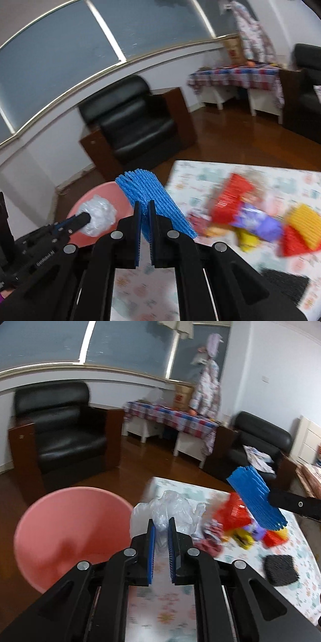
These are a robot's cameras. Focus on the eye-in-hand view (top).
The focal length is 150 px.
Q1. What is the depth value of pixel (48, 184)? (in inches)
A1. about 59.6 inches

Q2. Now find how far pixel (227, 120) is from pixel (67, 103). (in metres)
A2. about 1.768 metres

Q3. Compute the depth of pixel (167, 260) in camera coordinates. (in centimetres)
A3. about 6.5 centimetres

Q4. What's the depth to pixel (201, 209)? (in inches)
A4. about 11.4 inches

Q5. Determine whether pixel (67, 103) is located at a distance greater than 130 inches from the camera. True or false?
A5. false

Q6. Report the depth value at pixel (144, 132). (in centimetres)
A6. about 117.5 centimetres

